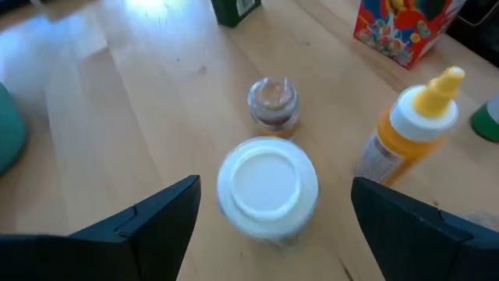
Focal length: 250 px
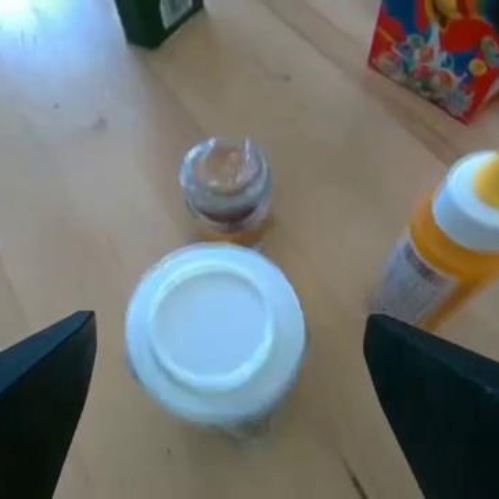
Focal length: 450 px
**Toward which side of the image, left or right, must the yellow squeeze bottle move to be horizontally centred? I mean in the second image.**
Left.

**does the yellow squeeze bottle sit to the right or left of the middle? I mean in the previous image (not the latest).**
Right.

